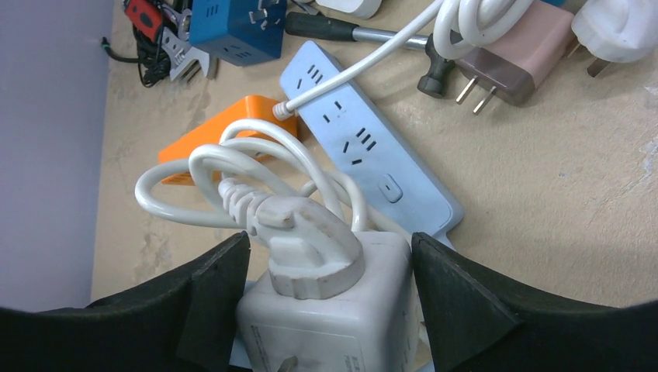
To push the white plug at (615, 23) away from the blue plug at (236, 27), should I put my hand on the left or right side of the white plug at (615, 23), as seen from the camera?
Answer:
Left
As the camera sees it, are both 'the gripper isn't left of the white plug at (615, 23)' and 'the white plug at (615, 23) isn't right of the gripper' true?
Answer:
No
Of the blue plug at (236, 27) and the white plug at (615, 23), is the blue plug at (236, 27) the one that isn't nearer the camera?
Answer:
Yes
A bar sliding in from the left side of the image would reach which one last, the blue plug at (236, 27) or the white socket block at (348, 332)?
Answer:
The white socket block
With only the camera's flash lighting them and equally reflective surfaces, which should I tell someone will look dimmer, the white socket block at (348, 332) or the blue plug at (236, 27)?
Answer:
The blue plug
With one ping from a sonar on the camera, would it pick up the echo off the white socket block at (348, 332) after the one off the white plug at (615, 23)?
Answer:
No
